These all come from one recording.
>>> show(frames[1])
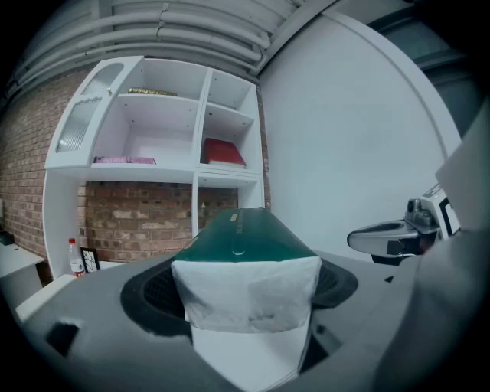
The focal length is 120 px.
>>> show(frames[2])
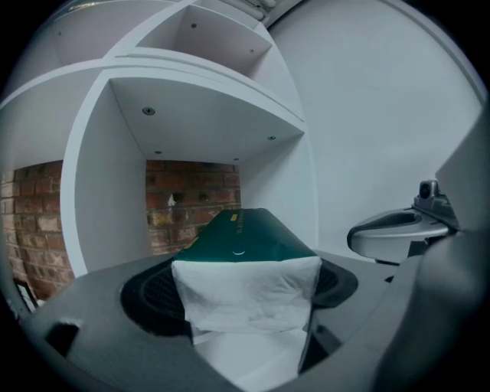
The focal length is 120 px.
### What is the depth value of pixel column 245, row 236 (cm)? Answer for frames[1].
7.5 cm

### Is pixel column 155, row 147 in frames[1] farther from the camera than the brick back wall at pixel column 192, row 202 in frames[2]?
yep

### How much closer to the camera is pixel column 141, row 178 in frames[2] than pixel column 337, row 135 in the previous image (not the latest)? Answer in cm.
31.1 cm

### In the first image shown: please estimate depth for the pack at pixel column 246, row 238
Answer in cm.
7.3 cm

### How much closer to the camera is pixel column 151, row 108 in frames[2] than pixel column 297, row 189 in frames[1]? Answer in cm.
64.8 cm

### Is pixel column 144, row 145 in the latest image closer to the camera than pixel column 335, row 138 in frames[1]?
yep

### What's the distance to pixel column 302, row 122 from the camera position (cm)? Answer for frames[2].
17.8 cm

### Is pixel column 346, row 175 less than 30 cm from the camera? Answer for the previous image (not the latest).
nope

